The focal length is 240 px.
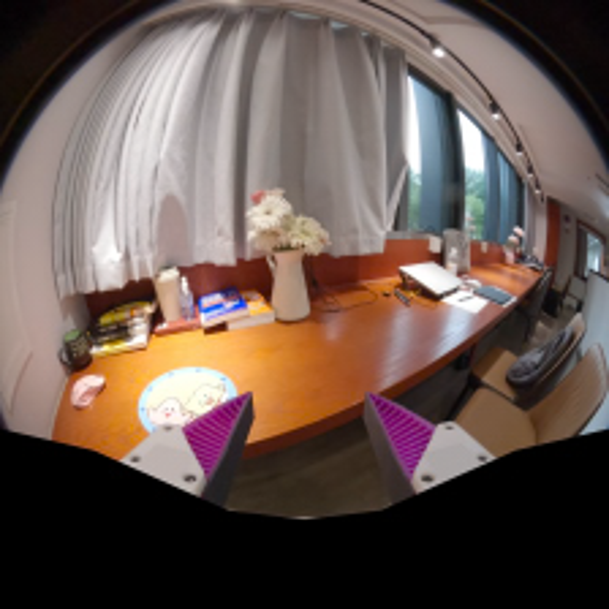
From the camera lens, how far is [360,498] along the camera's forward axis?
29.93 inches

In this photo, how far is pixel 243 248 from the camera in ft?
2.372

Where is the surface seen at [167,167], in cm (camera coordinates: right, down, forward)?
(-37.7, -37.4, 48.6)

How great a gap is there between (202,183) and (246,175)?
0.155m

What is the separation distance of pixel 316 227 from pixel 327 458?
41.29 inches

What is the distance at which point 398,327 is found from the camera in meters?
0.690

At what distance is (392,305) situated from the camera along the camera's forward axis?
841 millimetres

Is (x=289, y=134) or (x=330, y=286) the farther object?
(x=330, y=286)

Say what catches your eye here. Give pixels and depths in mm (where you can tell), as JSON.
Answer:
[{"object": "small white mouse", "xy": [88, 390]}, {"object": "round patterned mat", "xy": [186, 398], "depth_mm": 406}, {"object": "long curved wooden desk", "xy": [327, 368], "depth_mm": 518}]

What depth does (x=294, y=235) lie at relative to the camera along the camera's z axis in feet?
1.989

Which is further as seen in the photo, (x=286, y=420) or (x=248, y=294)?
(x=248, y=294)

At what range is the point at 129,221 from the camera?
46.9 cm

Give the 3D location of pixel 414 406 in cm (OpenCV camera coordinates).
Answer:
(66.8, 62.6, 124.3)

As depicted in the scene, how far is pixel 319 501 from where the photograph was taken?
2.507 feet

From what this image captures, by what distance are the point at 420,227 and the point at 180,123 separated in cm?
142.3

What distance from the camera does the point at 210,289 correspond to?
0.823 meters

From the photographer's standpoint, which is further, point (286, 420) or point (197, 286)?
point (197, 286)

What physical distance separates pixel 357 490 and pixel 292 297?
0.916 meters
